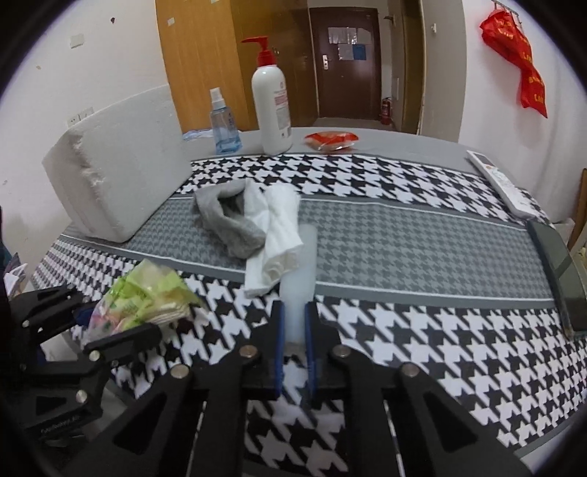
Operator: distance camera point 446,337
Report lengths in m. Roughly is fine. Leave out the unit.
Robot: 0.12
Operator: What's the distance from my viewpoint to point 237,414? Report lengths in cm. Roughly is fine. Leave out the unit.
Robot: 5
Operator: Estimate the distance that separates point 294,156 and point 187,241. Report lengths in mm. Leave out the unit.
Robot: 208
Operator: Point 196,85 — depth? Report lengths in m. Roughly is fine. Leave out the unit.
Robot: 1.10
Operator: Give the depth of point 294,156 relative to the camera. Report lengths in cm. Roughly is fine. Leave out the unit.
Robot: 32
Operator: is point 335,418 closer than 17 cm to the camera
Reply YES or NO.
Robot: YES
